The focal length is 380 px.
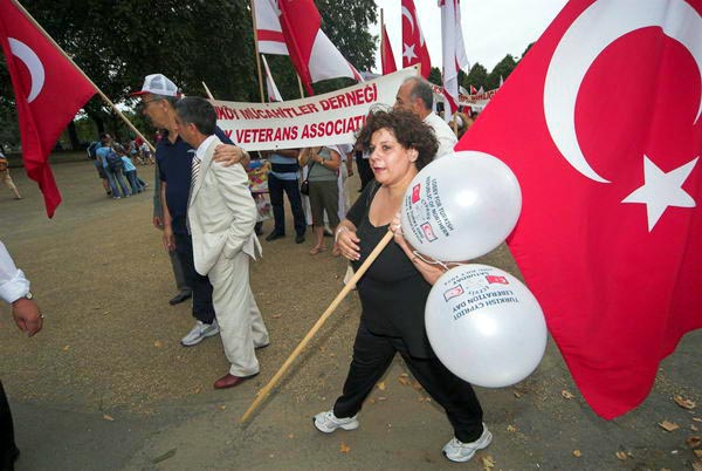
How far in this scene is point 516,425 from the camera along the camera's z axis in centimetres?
254

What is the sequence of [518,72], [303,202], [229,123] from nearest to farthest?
[518,72]
[229,123]
[303,202]

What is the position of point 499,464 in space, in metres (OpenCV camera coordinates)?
(0.87, 1.35, 2.25)

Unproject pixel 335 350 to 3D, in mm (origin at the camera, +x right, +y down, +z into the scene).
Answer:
(-146, 1064, 3535)

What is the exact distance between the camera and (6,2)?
3160 mm

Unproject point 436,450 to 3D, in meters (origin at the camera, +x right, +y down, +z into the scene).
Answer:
(0.53, 1.34, 2.38)

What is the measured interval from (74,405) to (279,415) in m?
1.74

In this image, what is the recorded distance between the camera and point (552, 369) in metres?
3.11

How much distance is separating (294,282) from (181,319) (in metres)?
1.43

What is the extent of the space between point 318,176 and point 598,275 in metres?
4.55

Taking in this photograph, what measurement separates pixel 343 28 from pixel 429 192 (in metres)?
29.9

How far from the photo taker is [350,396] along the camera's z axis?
7.88 feet

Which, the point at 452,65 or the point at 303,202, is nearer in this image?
the point at 452,65

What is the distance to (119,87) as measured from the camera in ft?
76.3

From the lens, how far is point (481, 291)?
55.9 inches

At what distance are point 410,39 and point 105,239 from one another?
699 cm

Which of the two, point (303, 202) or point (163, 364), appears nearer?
point (163, 364)

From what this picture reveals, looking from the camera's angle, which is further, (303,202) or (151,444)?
(303,202)

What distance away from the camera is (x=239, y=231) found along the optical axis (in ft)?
8.84

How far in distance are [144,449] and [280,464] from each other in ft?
3.21

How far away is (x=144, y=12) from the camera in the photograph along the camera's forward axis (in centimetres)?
1752

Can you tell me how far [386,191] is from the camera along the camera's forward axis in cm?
207

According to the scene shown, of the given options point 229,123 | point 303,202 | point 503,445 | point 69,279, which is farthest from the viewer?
point 303,202
